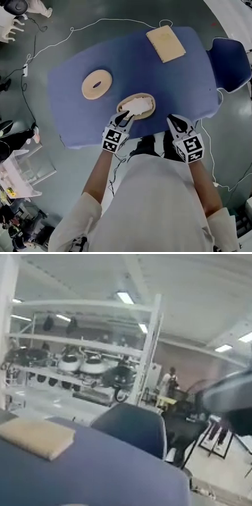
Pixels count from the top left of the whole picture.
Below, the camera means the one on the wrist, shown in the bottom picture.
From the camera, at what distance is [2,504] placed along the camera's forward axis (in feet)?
0.741

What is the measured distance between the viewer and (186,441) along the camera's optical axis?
1.747m

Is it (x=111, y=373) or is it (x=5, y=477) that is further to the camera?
(x=111, y=373)

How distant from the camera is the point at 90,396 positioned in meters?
2.729

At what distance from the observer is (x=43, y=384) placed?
2.686 m

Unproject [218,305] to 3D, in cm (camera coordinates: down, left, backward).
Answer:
(-160.7, -195.7, -360.7)

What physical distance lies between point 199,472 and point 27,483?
274.5 centimetres

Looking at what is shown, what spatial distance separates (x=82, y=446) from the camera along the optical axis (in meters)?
0.570

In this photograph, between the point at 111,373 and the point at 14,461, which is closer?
the point at 14,461

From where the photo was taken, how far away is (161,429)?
0.909 meters

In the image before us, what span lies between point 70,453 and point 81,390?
2.359 meters

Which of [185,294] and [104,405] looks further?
[185,294]

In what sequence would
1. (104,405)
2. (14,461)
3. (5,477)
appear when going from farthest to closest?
(104,405) → (14,461) → (5,477)

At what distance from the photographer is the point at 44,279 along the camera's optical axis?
11.037 feet

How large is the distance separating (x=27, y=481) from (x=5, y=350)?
99.80 inches

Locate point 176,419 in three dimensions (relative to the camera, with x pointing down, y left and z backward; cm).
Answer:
(36.6, -50.6, -168.3)

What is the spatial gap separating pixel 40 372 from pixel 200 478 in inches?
105.88

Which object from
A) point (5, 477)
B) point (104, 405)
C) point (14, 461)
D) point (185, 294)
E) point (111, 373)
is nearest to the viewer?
point (5, 477)

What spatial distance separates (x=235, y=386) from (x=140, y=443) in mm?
763

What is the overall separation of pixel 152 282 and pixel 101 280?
104.2 centimetres

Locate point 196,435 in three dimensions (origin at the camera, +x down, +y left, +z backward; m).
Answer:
(0.525, -0.731, -1.695)

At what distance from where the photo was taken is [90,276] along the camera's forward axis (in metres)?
3.437

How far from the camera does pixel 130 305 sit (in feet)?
5.633
